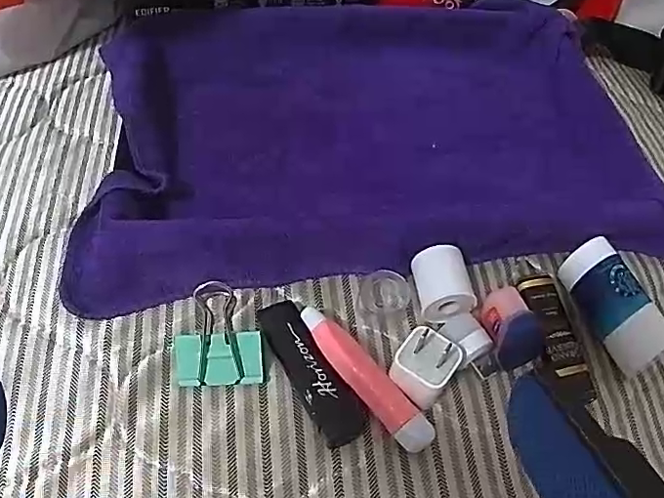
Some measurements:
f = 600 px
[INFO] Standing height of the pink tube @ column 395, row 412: 1.7 cm.
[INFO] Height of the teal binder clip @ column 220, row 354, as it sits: 1.6 cm.
